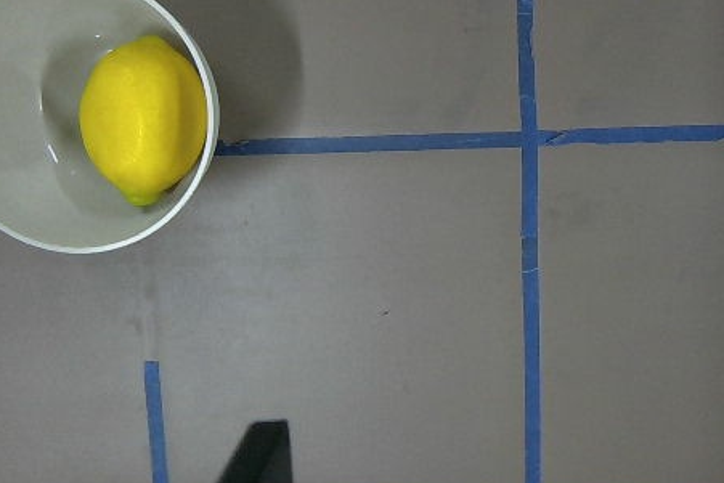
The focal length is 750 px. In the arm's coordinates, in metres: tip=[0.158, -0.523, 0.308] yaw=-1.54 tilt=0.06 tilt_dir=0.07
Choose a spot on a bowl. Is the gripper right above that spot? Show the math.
Bowl: pixel (21, 52)
Spot straight below the gripper: (479, 228)
Offset right in the image ≈ -0.261 m
Offset up in the image ≈ 0.115 m
Image right, in the arm's axes = (cos(yaw), sin(yaw)) = (cos(-1.54), sin(-1.54)) = (0.031, -1.000)
Image up, in the arm's axes = (-sin(yaw), cos(yaw)) = (1.000, 0.031)
Move = offset right * image right + offset up * image up = -0.261 * (0.031, -1.000) + 0.115 * (1.000, 0.031) = (0.107, 0.265) m
Goal = tip + move = (0.158, -0.523) + (0.107, 0.265) = (0.265, -0.258) m
Length of the move = sqrt(0.107^2 + 0.265^2) = 0.286 m
Lined up (within 0.02 m)? 0.286 >= 0.02, so no
